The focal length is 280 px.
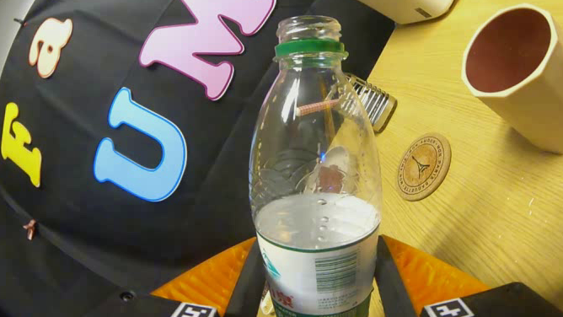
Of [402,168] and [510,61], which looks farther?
[402,168]

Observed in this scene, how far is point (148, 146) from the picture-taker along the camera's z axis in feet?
2.268

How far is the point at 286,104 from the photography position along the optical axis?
0.344 feet

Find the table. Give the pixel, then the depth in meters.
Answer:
(534,218), 0.142 meters

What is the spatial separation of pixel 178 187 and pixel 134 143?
0.601ft

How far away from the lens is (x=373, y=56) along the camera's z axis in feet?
2.148

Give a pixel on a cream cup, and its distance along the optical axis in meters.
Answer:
(532, 78), 0.097 meters

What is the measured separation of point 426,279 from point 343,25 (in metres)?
0.718

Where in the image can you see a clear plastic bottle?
[316,185]

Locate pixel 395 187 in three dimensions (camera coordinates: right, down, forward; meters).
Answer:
(0.144, 0.046, 0.331)

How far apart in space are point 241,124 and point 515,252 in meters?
0.637

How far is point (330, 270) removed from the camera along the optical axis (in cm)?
10.6

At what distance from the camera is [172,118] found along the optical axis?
26.61 inches

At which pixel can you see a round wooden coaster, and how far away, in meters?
[424, 166], 0.297 meters

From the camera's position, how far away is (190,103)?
0.669m

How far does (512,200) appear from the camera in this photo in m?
0.171

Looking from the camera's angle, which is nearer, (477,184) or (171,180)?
(477,184)

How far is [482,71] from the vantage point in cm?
16.0

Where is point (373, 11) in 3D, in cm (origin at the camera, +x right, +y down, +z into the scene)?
(24.4, -46.4, 62.8)

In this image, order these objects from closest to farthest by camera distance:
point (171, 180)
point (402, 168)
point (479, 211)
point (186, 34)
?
point (479, 211) < point (402, 168) < point (186, 34) < point (171, 180)

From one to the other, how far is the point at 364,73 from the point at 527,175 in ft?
1.878
